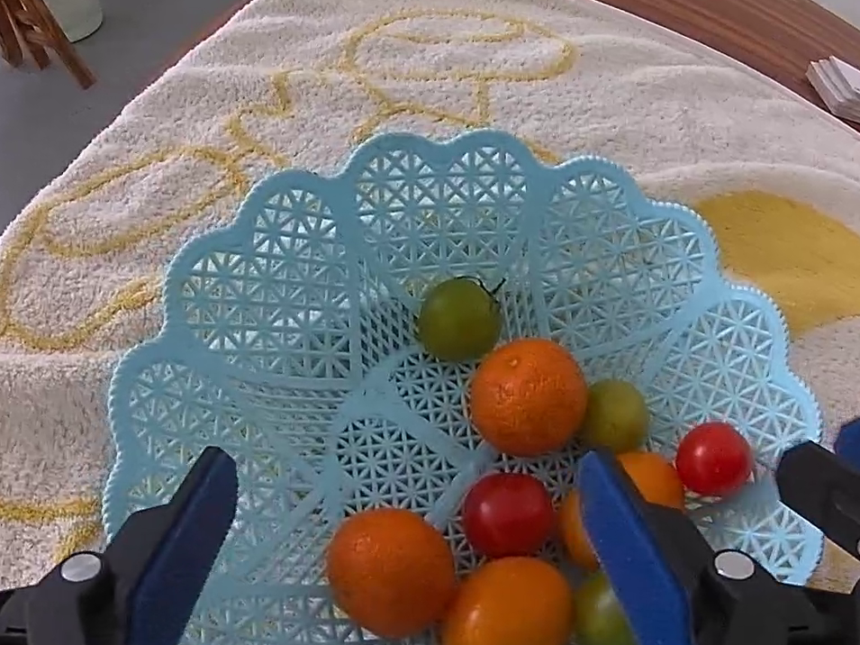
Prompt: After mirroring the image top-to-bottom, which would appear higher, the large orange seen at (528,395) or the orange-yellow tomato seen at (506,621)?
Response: The orange-yellow tomato.

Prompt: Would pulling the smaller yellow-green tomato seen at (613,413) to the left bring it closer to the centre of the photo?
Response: Yes.

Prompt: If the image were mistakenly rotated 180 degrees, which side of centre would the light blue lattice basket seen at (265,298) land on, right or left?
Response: Right.

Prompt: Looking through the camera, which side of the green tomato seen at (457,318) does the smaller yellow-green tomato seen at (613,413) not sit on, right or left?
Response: Left.

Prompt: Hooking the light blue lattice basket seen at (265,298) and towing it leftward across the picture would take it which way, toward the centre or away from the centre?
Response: Away from the centre.

